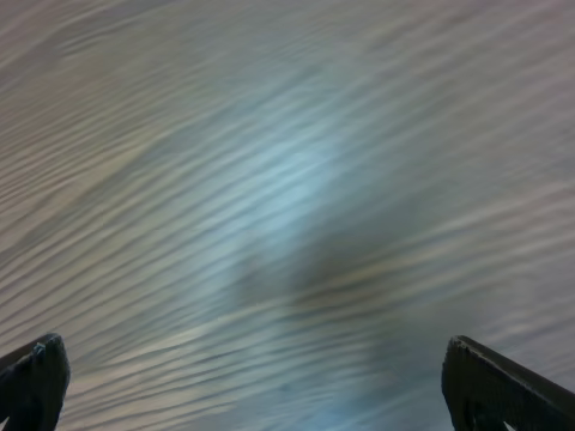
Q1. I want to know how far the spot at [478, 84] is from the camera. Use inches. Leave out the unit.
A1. 9.1

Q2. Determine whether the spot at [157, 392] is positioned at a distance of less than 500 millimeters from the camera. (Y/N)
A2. Y

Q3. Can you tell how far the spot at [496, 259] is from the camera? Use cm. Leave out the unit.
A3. 23.0

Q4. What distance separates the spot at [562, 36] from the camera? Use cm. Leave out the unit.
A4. 22.8

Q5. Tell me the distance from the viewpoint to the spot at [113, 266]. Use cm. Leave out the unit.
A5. 24.5

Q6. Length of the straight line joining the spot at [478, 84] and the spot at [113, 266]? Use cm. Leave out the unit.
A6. 24.8

